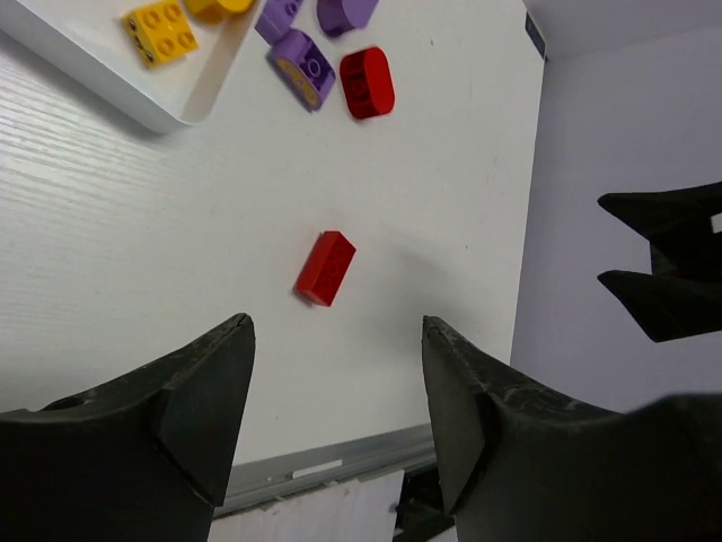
If the items were listed from top to bottom as they appear in the image, would the red lego at <319, 281> come after the yellow lego at <159, 28>?
A: no
B: yes

B

If the arm adds an item to the left end of the row formed by the yellow lego at <159, 28> and the red lego at <319, 281>, which one does it go next to, the red lego at <319, 281> or the yellow lego at <159, 28>?
A: the yellow lego
B: the red lego

A

Camera's view: is rightward or leftward the way to push the yellow lego at <159, 28> so it ends up touching the red lego at <319, 281>?
A: leftward
B: rightward

B

In a depth map from this camera where larger values mean farther, would the yellow lego at <159, 28> have a larger value than the red lego at <319, 281>?
A: no
B: yes

A

Which of the yellow lego at <159, 28> or the red lego at <319, 281> could a straight wire from the camera reach using the shorter length?
A: the red lego
B: the yellow lego

B

